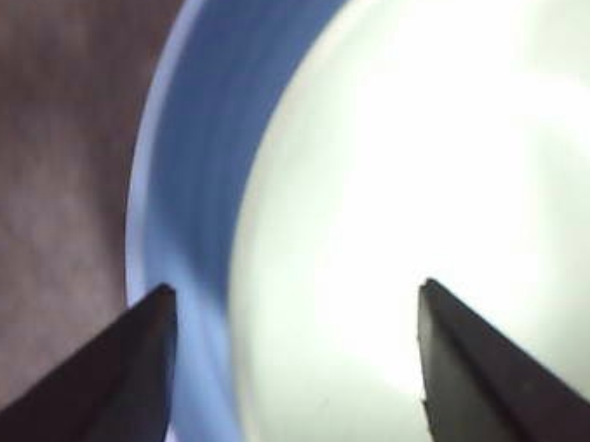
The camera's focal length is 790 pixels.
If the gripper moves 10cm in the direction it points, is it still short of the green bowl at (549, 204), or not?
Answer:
no
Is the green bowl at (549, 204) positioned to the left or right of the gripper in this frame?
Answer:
Right for the green bowl at (549, 204).
